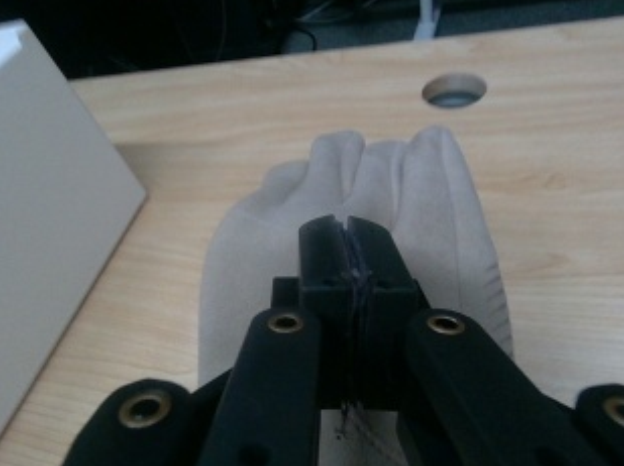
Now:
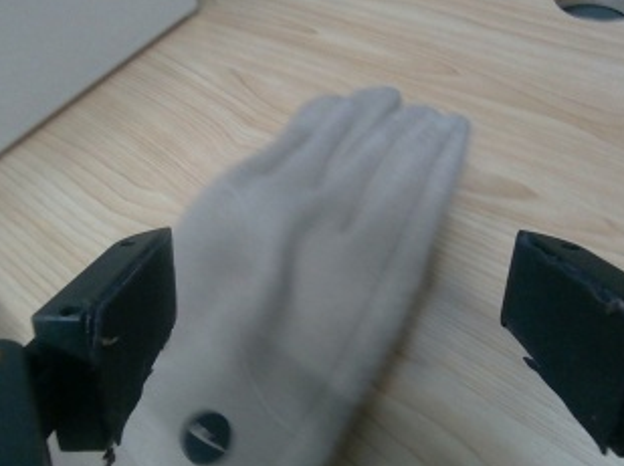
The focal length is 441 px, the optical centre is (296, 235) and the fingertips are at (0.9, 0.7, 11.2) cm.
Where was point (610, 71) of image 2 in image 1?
[491, 142]
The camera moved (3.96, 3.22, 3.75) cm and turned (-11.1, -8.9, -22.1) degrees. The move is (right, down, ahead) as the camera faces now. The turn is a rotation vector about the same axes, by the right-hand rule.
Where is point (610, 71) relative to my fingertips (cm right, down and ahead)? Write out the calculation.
Same point in image 1: (491, 142)
Lens distortion: small
With the camera's turn undone = (491, 142) rotated by (11.1, 8.9, 22.1) degrees = (632, 145)
Disparity in y = 145 - 71 = 74 px
Pixels from centre = 145 - 235 = -90 px
Depth = (focal length * move down - pixels from centre * move ahead) / disparity = (441 * 3.22 - (-90) * 3.75) / 74 = (1420.02 - (-337.5)) / 74 = 1757.52 / 74 = 23.8 cm
Right of the camera ~ 17.2 cm
Down from the camera ~ -9.0 cm
From the fingertips = (right, down, depth) - fingertips = (17.2, -9.0, 23.8) - (0.9, 0.7, 11.2) = (16.3, -9.7, 12.6) cm
Between the fingers? no
